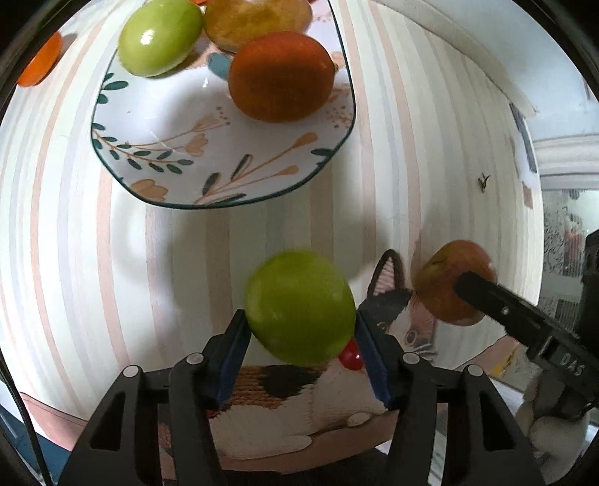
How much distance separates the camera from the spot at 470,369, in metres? 0.060 m.
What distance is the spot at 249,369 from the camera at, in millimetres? The depth is 137 mm.
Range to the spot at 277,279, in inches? I'd estimate 3.7 in.
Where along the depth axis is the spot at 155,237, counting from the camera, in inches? The spot at 155,237 sits about 4.5 in away.
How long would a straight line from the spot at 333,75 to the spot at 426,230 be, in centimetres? Best guess: 14.0 cm.
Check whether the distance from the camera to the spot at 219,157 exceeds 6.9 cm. yes
